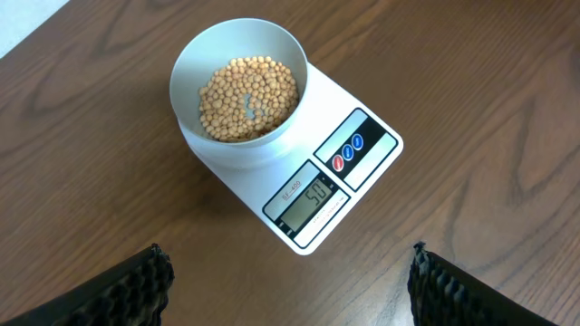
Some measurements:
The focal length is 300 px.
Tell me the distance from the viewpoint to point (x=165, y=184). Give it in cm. about 31.8 cm
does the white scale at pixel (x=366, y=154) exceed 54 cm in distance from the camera no
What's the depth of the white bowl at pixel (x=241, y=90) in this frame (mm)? about 286 mm
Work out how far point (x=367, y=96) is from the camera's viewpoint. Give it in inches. about 12.7 in
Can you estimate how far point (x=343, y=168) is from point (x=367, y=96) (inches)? about 3.6 in
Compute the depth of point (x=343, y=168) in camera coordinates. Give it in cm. about 28.6 cm
